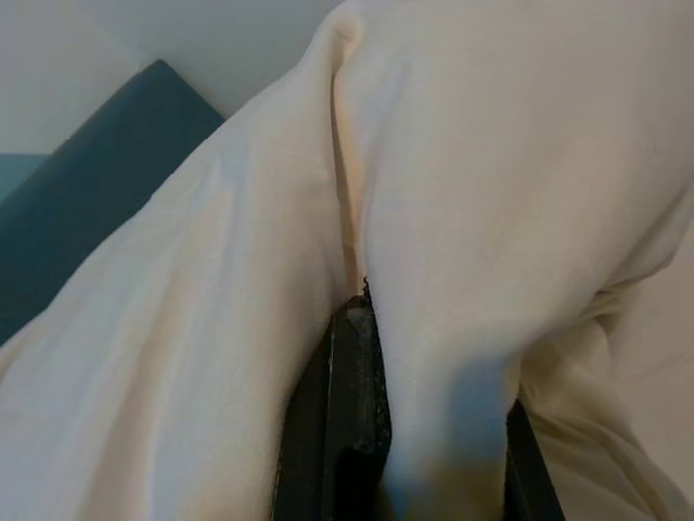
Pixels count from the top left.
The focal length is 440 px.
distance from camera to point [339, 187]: 106 mm
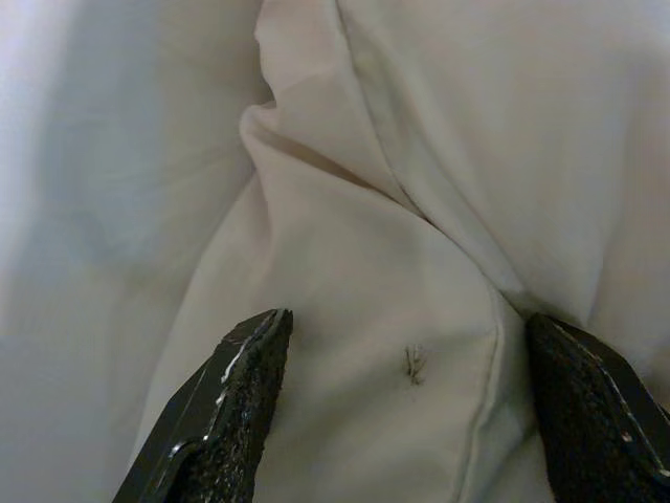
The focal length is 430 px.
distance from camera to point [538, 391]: 94 mm
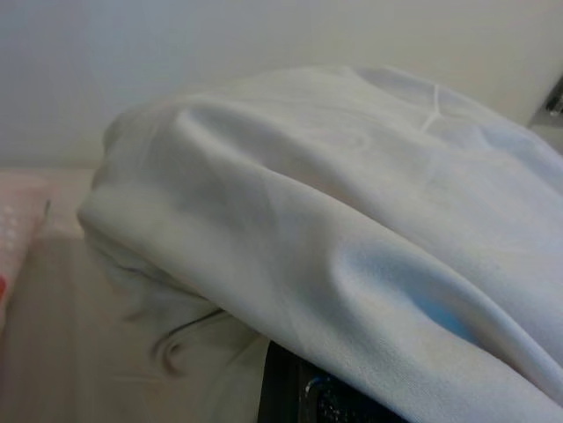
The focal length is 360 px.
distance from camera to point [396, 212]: 81 mm
